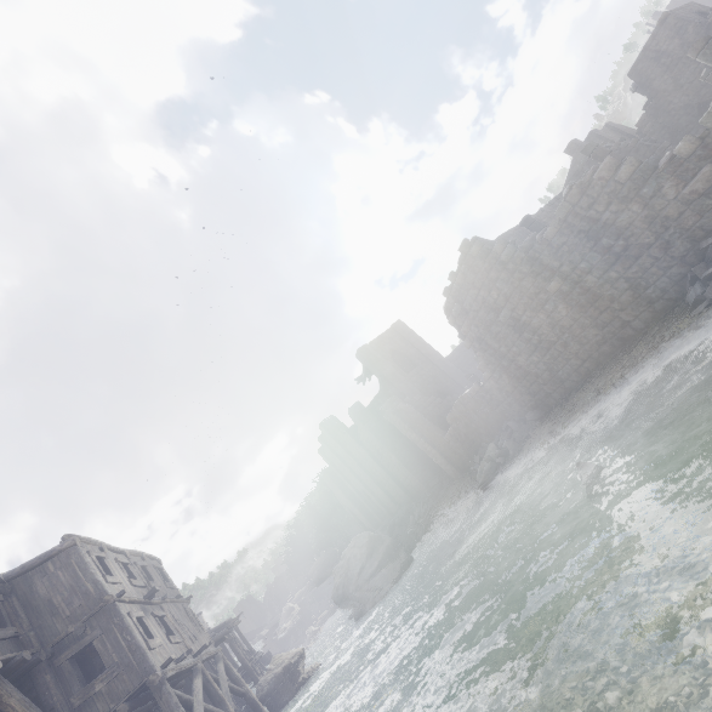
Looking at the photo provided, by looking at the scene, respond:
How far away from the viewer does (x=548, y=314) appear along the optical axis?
1545 cm

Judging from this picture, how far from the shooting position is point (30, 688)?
11.4 meters

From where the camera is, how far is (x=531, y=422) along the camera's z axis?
1873 cm

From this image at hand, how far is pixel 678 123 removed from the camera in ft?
103

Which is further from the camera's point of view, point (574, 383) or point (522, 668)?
point (574, 383)

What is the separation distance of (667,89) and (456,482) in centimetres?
3453

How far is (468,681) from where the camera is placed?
7.61m

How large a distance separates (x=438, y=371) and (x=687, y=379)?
90.8 ft

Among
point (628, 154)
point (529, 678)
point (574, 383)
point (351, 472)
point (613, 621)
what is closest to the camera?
point (613, 621)

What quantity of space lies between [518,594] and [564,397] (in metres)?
10.4

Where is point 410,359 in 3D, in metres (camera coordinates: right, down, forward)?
(5.27, 0.32, 37.76)

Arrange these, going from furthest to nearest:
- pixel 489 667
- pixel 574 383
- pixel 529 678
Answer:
1. pixel 574 383
2. pixel 489 667
3. pixel 529 678

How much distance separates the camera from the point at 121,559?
644 inches

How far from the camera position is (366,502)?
48234 millimetres

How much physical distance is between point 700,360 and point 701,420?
7.39ft

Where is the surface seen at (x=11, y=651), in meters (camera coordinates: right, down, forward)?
(-10.02, 8.59, 11.14)

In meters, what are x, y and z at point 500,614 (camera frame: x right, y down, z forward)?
(3.20, 5.73, 8.79)

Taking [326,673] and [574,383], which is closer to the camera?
[574,383]

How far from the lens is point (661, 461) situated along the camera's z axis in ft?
26.1

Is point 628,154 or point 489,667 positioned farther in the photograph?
point 628,154

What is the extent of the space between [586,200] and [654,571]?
35.8 feet

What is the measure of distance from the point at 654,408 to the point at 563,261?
625 centimetres

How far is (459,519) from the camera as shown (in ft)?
66.7
